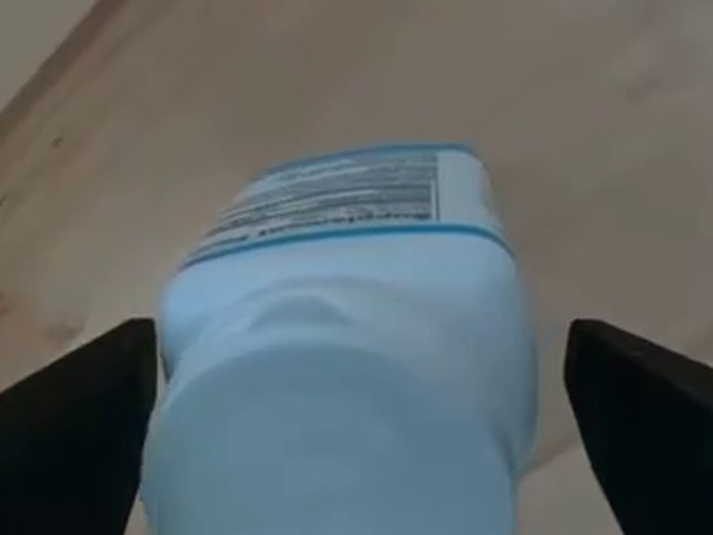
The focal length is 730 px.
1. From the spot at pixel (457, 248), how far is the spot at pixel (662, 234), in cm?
The distance is about 7.5 cm.
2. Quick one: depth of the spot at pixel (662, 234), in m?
Estimated at 0.153 m.
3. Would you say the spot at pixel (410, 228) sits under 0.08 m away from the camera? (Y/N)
N
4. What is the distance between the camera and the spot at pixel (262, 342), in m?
Around 0.080 m.
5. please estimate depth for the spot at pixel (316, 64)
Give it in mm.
144 mm from the camera.
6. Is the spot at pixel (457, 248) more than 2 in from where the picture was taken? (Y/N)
Y
